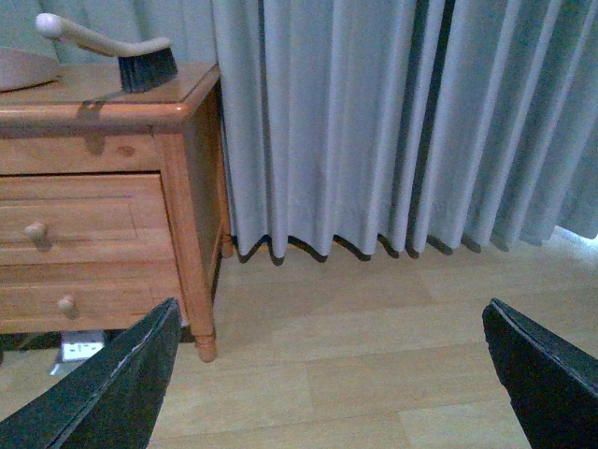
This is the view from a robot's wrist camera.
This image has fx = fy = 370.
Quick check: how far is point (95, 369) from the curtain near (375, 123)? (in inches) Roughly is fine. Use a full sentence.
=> The actual distance between point (95, 369) and the curtain near (375, 123) is close to 32 inches.
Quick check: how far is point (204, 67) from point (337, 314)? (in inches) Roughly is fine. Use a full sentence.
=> The actual distance between point (204, 67) and point (337, 314) is close to 24 inches.
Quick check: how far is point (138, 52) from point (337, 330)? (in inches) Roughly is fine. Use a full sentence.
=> The actual distance between point (138, 52) and point (337, 330) is close to 25 inches.
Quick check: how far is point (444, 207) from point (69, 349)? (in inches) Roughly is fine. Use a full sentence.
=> The actual distance between point (444, 207) and point (69, 349) is close to 34 inches.
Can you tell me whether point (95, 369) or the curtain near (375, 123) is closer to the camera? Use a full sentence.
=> Measured from the camera, the closer of point (95, 369) and the curtain near (375, 123) is point (95, 369).
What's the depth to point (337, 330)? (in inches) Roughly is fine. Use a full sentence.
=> The range from the camera to point (337, 330) is 33 inches.
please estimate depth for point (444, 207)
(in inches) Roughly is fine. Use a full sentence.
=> The camera sees point (444, 207) at a depth of 36 inches.
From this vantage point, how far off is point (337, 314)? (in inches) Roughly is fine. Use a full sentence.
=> The distance between the lens and point (337, 314) is 35 inches.
